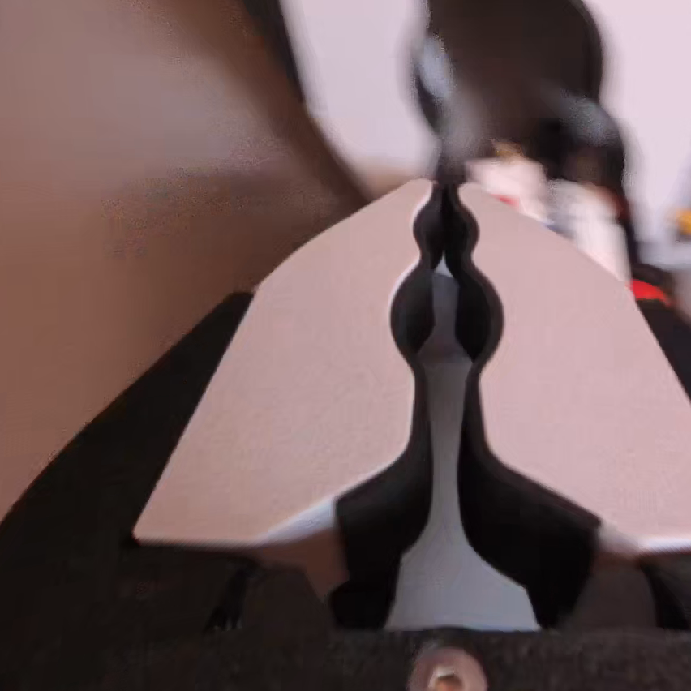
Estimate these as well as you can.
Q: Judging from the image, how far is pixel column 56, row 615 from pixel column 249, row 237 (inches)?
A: 5.7 in
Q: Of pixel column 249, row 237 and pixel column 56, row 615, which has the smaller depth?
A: pixel column 56, row 615
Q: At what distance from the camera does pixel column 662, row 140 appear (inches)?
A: 4.8 in
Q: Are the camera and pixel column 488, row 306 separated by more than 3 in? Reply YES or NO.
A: YES
